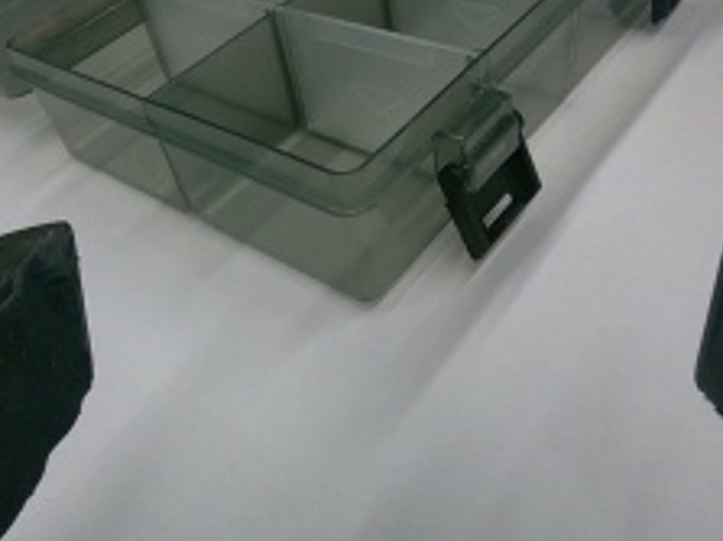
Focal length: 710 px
[INFO] the box near column 306, row 225 compared to the surface at column 351, row 523, nearer: surface at column 351, row 523
[INFO] the surface at column 342, row 56 to the box near column 306, row 225 straight line (cm): 5
[INFO] camera depth of the surface at column 377, row 487 (cm): 14
[INFO] the surface at column 293, row 445 vs the surface at column 591, row 150 nearer: surface at column 293, row 445
[INFO] deeper object, the surface at column 312, row 474 vs the surface at column 342, row 56: surface at column 342, row 56
[INFO] distance camera to the surface at column 559, row 474 (cm): 14
